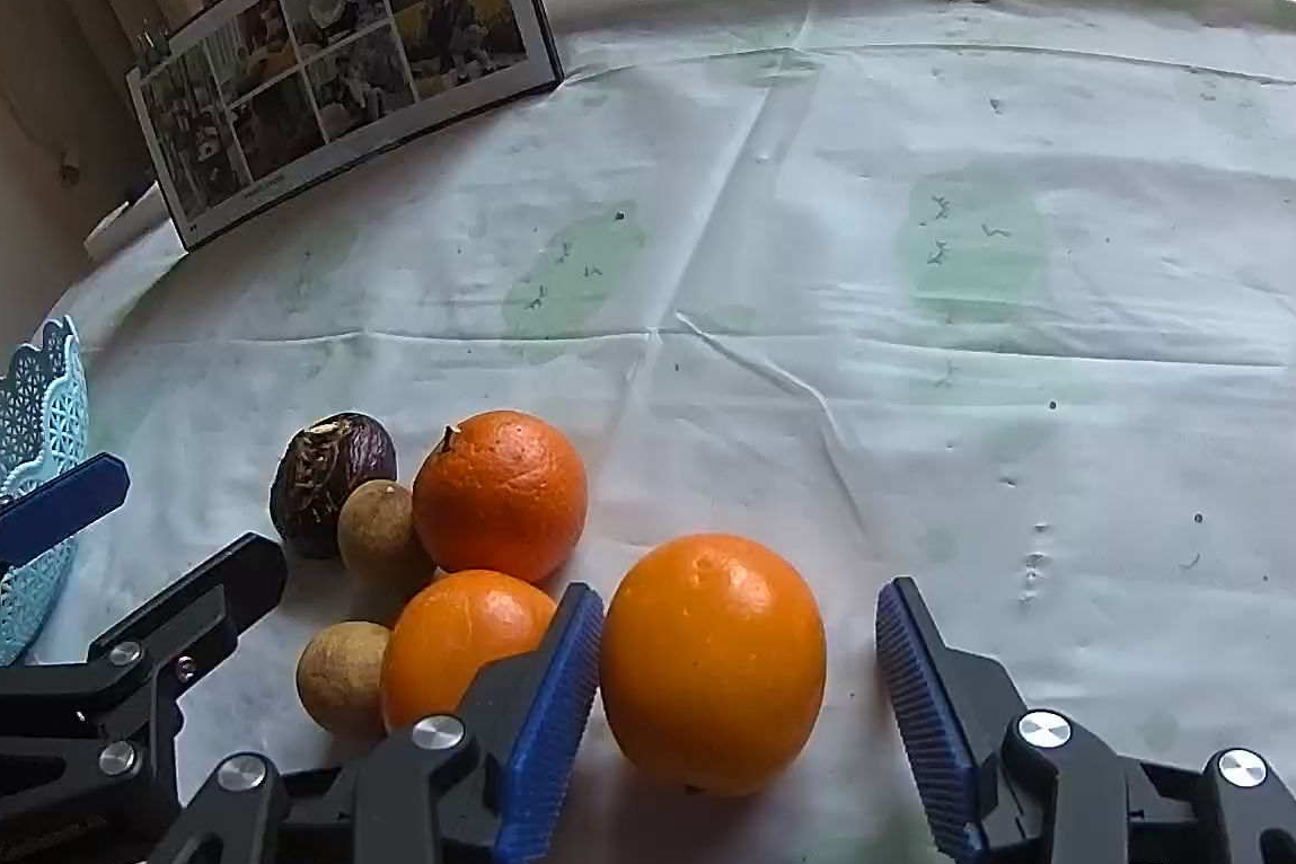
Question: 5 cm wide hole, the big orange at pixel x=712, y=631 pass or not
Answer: Yes

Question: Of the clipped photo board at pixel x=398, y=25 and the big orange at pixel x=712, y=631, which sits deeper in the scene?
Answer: The clipped photo board

